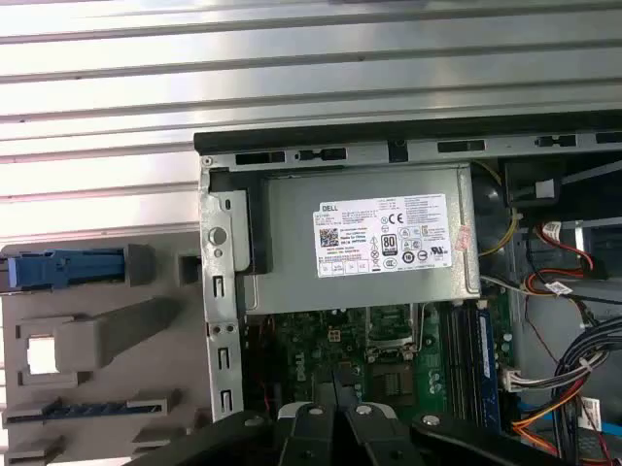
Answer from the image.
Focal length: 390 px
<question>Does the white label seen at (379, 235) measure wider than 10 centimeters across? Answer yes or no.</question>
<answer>No</answer>
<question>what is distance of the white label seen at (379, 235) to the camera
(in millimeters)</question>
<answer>The depth is 221 millimeters.</answer>
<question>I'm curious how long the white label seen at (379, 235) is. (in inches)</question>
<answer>Best guess, 3.0 inches.</answer>
